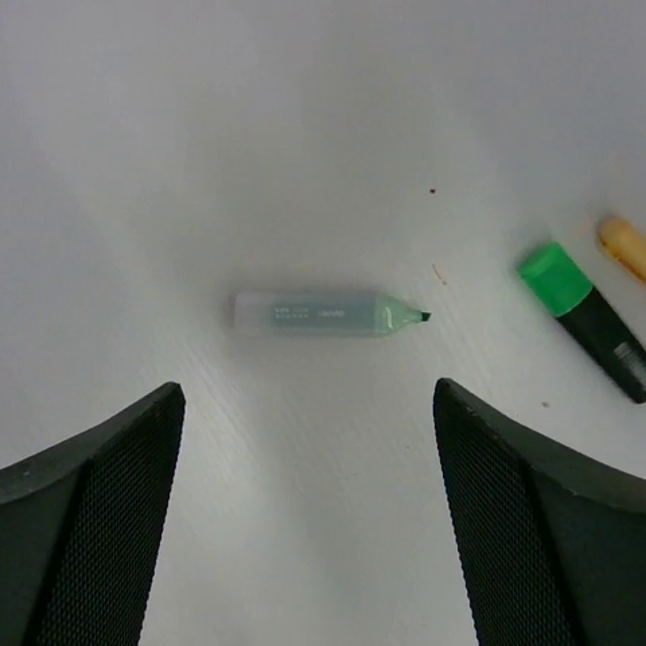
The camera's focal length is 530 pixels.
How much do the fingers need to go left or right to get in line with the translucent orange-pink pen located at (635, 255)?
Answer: Right 17.5 cm
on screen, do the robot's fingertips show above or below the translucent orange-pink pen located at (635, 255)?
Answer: Below
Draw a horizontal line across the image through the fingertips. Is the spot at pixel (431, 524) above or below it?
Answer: Below
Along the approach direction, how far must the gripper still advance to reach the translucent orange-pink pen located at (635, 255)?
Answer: Roughly 12.5 cm
